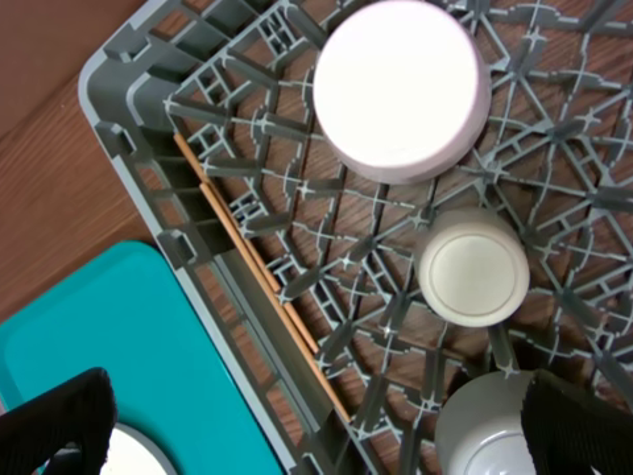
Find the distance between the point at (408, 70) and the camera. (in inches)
9.7 in, roughly.
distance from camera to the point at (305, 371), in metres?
Depth: 0.356 m.
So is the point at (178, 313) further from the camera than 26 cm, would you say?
Yes
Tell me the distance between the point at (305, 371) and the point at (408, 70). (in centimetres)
24.3 cm or so.
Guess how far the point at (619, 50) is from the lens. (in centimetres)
The depth is 28.1 cm.
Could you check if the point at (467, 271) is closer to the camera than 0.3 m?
Yes
